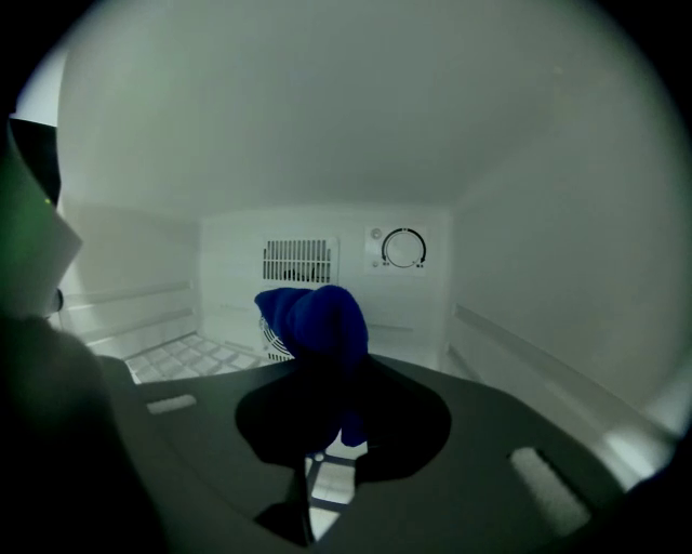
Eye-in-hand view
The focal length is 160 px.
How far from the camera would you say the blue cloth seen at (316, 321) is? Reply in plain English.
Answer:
The z-distance from the camera to the blue cloth seen at (316, 321) is 8.7 centimetres.
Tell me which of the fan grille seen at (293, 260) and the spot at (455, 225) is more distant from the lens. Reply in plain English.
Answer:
Of the two, the fan grille seen at (293, 260) and the spot at (455, 225), the farther is the fan grille seen at (293, 260).
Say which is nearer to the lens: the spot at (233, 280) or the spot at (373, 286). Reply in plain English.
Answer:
Of the spot at (233, 280) and the spot at (373, 286), nearest the camera position is the spot at (373, 286).
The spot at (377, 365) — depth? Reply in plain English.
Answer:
In camera coordinates, the spot at (377, 365) has a depth of 8.3 centimetres.
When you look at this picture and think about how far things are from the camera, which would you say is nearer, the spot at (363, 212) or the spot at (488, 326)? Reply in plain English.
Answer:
Comparing how far the spot at (363, 212) and the spot at (488, 326) are from the camera, the nearer is the spot at (488, 326).
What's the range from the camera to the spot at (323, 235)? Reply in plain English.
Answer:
Relative to the camera, the spot at (323, 235) sits at a depth of 17.3 centimetres.
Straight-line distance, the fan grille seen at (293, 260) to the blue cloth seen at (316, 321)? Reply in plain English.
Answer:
A straight line from the fan grille seen at (293, 260) to the blue cloth seen at (316, 321) would be 11.2 centimetres long.
